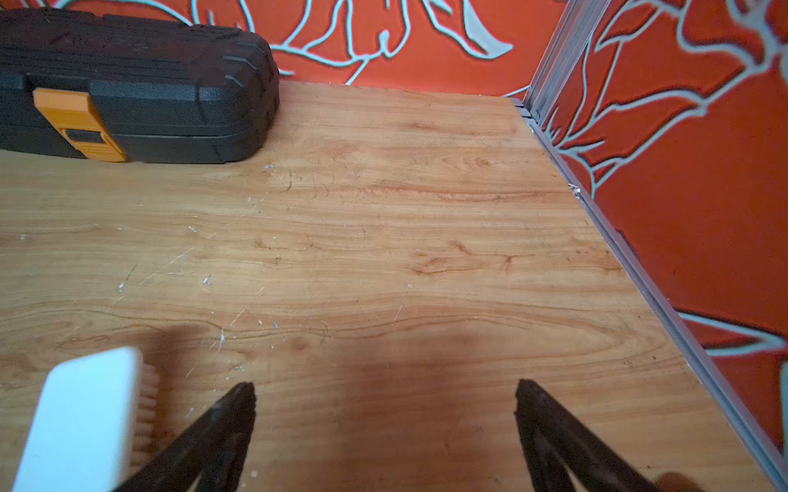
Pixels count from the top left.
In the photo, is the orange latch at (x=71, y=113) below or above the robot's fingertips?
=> The orange latch at (x=71, y=113) appears above the robot's fingertips in the photo.
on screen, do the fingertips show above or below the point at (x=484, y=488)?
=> In the image, the fingertips are above the point at (x=484, y=488).
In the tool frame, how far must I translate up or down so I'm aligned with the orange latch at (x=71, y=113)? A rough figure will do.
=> It's 74 mm up in the gripper's frame.
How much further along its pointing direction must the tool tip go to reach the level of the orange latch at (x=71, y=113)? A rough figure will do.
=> About 164 mm, forward only.
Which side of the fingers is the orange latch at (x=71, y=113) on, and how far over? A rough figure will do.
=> From here, 243 mm left.
